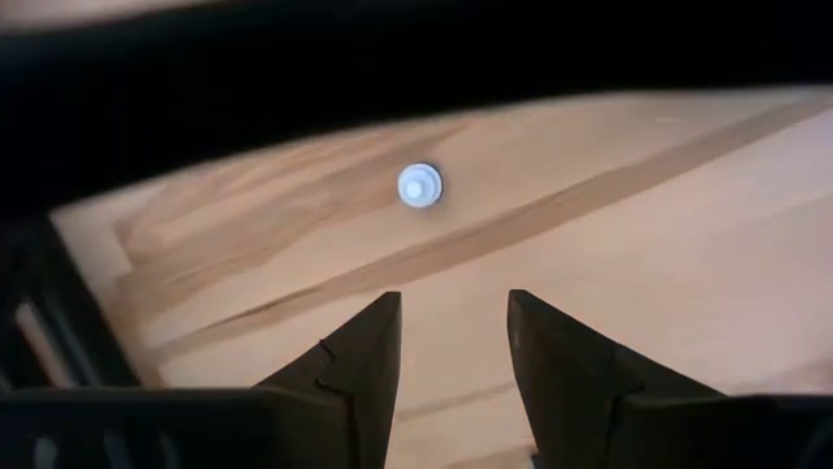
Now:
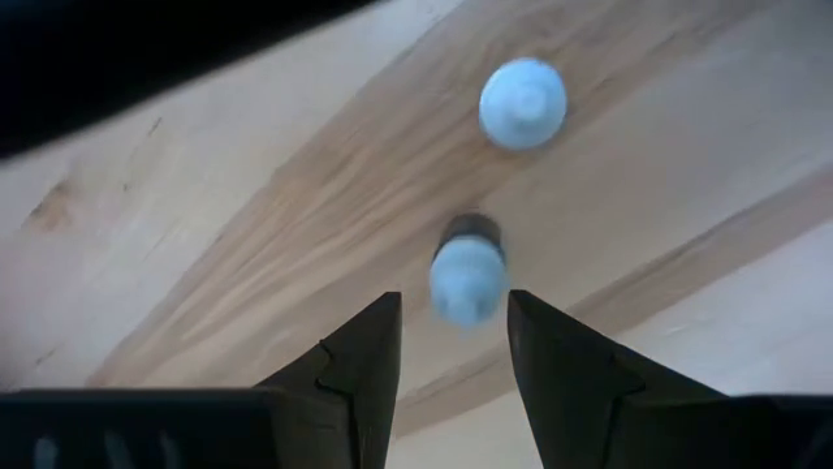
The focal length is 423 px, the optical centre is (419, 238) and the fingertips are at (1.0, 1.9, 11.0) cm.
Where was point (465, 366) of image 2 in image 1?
[424, 243]
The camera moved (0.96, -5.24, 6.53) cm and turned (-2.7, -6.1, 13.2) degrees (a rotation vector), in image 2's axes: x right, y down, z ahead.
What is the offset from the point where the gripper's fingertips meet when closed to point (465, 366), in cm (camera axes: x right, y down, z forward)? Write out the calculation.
In image 1: (424, 243)
Lens distortion: small
Corrected for the turn = (424, 243) rotated by (2.7, 6.1, -13.2) degrees = (468, 217)
Disparity in y = 217 − 366 = -149 px
Pixels from centre = 217 − 238 = -21 px
Depth = (focal length × move down − pixels from centre × move ahead) / disparity = (423 × (-5.24) − (-21) × 6.53) / (-149) = (-2216.52 − (-137.13)) / (-149) = -2079.39 / (-149) = 14.0 cm
Right of the camera = (x − centre x) × depth / focal length = (465 − 419) × 14.0 / 423 = 1.5 cm
Down from the camera = (y − centre y) × depth / focal length = (366 − 238) × 14.0 / 423 = 4.2 cm
Offset = (right, down, depth) − fingertips = (1.5, 4.2, 14.0) − (1.0, 1.9, 11.0) = (0.5, 2.3, 3.0) cm
Between the fingers? no
